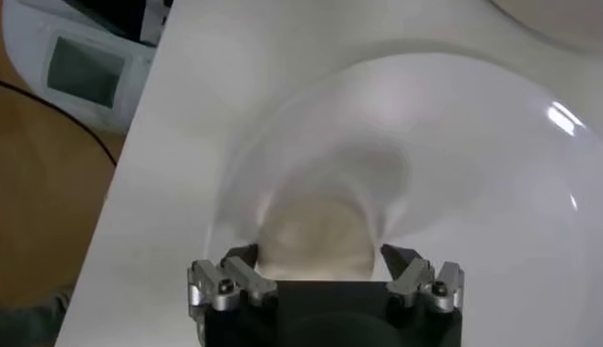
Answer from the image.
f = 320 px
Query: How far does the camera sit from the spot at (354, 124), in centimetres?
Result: approximately 23.9 cm
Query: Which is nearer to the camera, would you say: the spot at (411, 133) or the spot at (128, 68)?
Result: the spot at (411, 133)
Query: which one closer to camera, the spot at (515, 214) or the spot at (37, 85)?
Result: the spot at (515, 214)
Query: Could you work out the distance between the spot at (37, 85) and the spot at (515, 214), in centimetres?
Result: approximately 97.8 cm
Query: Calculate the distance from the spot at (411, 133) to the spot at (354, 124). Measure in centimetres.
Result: approximately 4.5 cm
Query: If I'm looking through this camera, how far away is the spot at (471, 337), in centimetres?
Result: approximately 23.8 cm
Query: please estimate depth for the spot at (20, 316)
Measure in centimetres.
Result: approximately 85.2 cm
